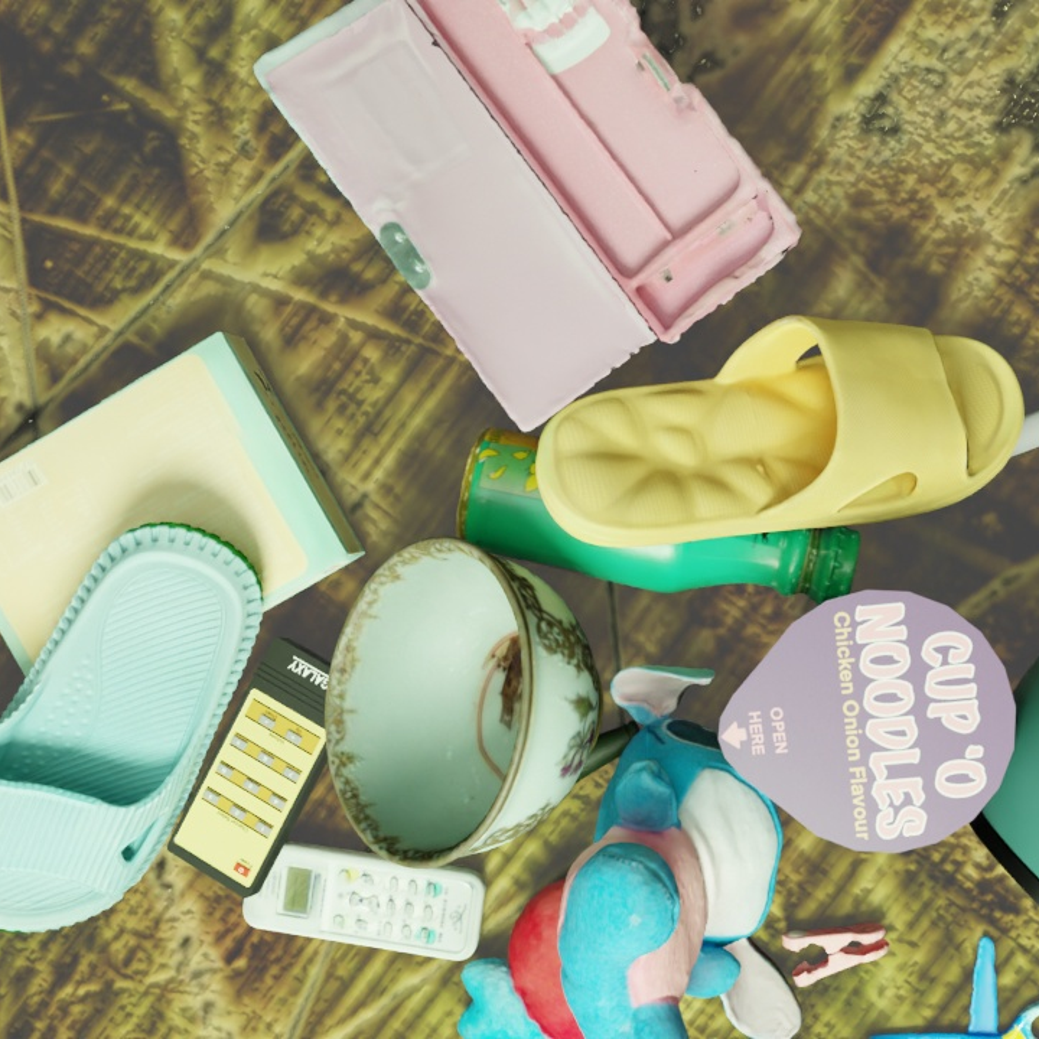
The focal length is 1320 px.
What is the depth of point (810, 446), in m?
0.620
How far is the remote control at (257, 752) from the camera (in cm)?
72.9
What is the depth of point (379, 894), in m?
0.730
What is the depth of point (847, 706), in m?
0.611
